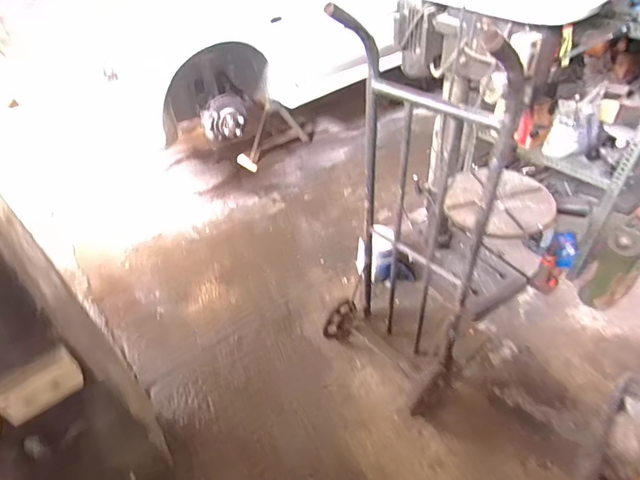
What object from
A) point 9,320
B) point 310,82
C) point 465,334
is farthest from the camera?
point 310,82

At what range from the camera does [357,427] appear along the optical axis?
1.394 m

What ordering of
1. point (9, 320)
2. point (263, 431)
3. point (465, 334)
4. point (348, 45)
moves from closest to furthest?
point (9, 320)
point (263, 431)
point (465, 334)
point (348, 45)

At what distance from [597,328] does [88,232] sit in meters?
2.591

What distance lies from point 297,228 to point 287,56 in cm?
92.2

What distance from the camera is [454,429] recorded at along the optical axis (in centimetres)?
136.1

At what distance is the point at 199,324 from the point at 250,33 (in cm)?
157.8

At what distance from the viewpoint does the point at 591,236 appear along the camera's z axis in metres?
1.857

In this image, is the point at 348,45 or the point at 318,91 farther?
the point at 318,91

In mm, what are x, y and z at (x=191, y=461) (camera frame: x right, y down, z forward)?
(-426, 736, 1352)

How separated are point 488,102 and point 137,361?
1.598 metres

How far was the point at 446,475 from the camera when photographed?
127.4 centimetres

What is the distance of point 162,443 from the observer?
1.262m

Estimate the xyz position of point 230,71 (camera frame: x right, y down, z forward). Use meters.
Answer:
(-0.510, -0.964, 2.350)

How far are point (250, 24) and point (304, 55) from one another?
1.142 ft

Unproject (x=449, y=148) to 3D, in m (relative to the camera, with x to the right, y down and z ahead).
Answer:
(0.505, -0.359, 1.594)

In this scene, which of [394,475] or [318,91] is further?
[318,91]

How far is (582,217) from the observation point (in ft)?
6.349

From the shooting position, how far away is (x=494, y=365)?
1.530 m

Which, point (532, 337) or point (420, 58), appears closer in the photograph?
point (420, 58)

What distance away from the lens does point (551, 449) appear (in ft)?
4.227

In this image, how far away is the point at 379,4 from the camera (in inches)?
65.52

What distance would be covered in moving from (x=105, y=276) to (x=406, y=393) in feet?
5.084
